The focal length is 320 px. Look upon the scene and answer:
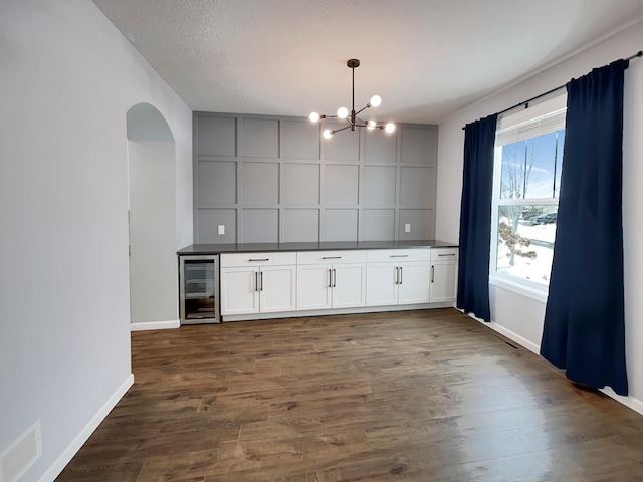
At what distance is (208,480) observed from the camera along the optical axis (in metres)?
1.58

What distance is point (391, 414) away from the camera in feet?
6.93

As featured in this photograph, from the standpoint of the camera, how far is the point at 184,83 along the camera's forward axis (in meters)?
3.23

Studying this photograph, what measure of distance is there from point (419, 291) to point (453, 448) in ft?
8.33

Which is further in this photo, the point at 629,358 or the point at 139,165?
the point at 139,165

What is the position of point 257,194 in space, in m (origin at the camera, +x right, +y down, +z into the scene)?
(-0.88, -0.65, 4.39)

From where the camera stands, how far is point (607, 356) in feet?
7.54

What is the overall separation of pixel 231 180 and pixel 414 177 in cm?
266

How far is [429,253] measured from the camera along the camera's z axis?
13.8 ft

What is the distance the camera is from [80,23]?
5.98 feet

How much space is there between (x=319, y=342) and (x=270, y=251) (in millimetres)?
1219

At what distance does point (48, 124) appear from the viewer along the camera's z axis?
155 cm

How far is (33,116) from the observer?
4.77ft

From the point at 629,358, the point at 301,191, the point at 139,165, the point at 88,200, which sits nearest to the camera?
the point at 88,200

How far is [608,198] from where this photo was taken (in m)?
2.25

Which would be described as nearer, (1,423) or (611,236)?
(1,423)

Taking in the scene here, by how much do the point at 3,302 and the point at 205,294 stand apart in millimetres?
2512

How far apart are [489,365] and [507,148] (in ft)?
7.63

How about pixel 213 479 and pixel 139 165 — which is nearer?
pixel 213 479

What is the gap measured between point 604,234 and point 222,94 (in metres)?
3.72

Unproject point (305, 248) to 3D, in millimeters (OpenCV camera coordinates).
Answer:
(-193, 93, 3934)

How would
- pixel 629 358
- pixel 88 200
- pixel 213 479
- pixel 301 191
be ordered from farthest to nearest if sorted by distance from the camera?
pixel 301 191 > pixel 629 358 > pixel 88 200 > pixel 213 479

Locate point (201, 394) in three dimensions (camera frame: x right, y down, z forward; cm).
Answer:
(-88, 113, 234)
